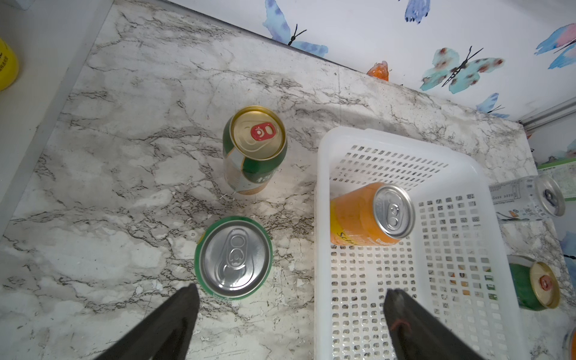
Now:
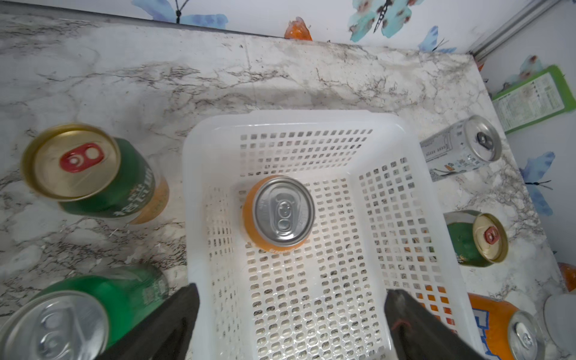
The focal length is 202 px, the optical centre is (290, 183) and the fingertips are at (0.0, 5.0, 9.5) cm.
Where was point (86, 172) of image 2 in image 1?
[264, 142]
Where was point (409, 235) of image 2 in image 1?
[467, 263]
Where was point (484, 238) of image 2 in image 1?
[540, 284]
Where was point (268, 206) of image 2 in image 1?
[382, 204]
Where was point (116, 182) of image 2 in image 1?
[278, 155]
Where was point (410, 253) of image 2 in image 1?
[465, 278]
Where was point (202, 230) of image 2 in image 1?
[328, 210]
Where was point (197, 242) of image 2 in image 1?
[326, 219]
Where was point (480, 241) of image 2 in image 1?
[536, 285]
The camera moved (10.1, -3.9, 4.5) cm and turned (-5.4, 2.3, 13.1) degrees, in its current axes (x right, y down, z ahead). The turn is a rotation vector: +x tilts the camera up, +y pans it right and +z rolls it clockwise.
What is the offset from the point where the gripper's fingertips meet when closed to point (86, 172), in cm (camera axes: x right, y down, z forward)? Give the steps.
Same point in image 1: (264, 142)
Lens distortion: small
Without the rotation = (264, 142) rotated by (5.4, -2.3, -13.1) degrees = (244, 130)
Parallax in x = 244 − 86 = 158 px
Pixels from centre = 244 − 290 = -46 px
Depth = (focal length × move right − pixels from centre × move ahead) / parallax = (202 × 10.1 − (-46) × 4.5) / 158 = (2040.2 − (-207)) / 158 = 2247.2 / 158 = 14.2 cm
Right of the camera = (x − centre x) × depth / focal length = (86 − 290) × 14.2 / 202 = -14.3 cm
Down from the camera = (y − centre y) × depth / focal length = (172 − 183) × 14.2 / 202 = -0.8 cm
From the fingertips = (right, down, depth) − fingertips = (-14.3, -0.8, 14.2) − (0.0, 5.0, 9.5) = (-14.3, -5.8, 4.7) cm
If I closed now, would that point be between the fingertips? no
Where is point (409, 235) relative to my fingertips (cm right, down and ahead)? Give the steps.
Same point in image 1: (467, 263)
Lens distortion: small
Without the rotation = (467, 263) rotated by (5.4, -2.3, -13.1) degrees = (460, 201)
Parallax in x = 460 − 409 = 51 px
Pixels from centre = 460 − 290 = 170 px
Depth = (focal length × move right − pixels from centre × move ahead) / parallax = (202 × 10.1 − 170 × 4.5) / 51 = (2040.2 − 765) / 51 = 1275.2 / 51 = 25.0 cm
Right of the camera ≈ 14.6 cm
Down from the camera ≈ 6.0 cm
From the fingertips = (right, down, depth) − fingertips = (14.6, 6.0, 25.0) − (0.0, 5.0, 9.5) = (14.6, 1.0, 15.5) cm
If I closed now, would that point be between the fingertips? no
